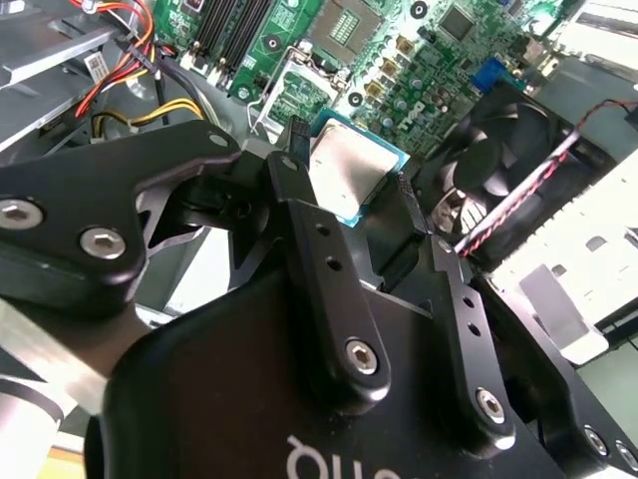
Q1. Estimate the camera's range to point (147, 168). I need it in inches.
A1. 3.4

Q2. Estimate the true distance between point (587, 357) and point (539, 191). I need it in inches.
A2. 7.3

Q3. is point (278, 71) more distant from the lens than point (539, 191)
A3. yep

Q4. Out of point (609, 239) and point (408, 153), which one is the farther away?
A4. point (609, 239)

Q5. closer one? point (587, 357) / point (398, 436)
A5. point (398, 436)

